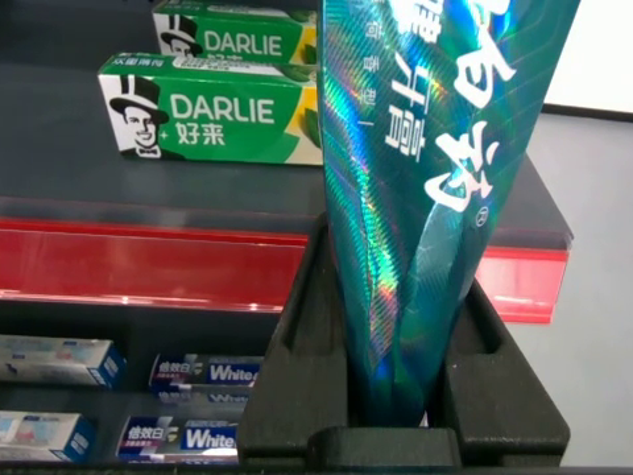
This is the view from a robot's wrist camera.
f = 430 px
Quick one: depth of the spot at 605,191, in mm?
1732 mm
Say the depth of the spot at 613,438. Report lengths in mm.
1127 mm
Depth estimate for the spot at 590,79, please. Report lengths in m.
2.088 m
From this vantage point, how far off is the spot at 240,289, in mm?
224 mm
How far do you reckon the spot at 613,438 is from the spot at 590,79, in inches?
69.4 in
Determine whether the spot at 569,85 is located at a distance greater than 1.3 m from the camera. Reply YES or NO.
YES
